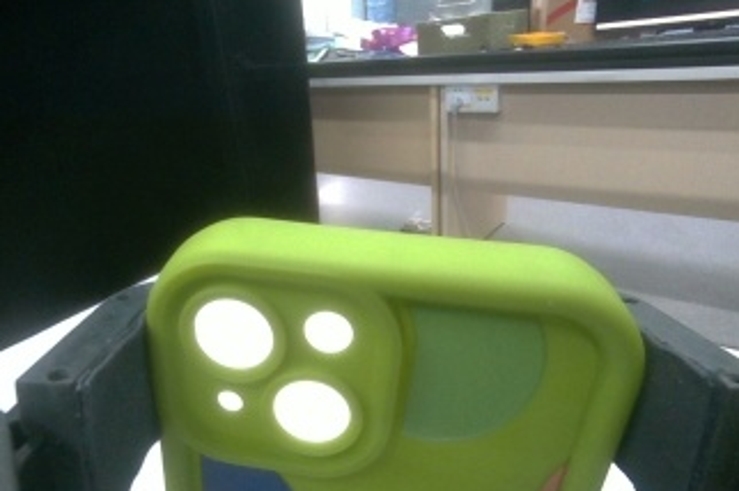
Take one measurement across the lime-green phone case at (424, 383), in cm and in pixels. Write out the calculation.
True size ≈ 7.8 cm
Edge pixels: (154, 383), (639, 383)
Apparent size = 639 − 154 = 485 px
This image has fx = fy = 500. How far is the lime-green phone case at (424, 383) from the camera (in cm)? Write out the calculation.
Distance = focal length × true size / apparent size = 500 × 7.8 / 485 = 8.0 cm
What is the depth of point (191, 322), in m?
0.082
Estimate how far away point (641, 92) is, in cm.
129.4
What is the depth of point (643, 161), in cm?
136.1
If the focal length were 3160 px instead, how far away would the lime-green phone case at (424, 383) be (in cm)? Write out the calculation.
Distance = focal length × true size / apparent size = 3160 × 7.8 / 485 = 50.8 cm
